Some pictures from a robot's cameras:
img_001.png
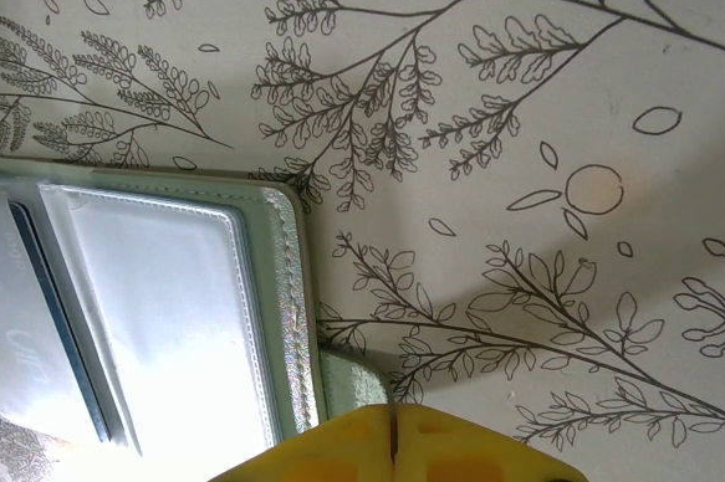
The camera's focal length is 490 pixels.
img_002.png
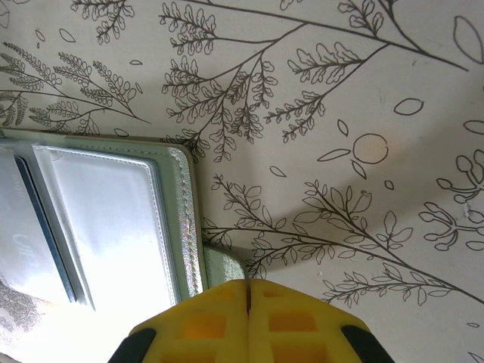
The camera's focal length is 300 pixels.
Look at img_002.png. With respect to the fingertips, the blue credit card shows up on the left side of the frame.
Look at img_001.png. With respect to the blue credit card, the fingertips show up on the right side of the frame.
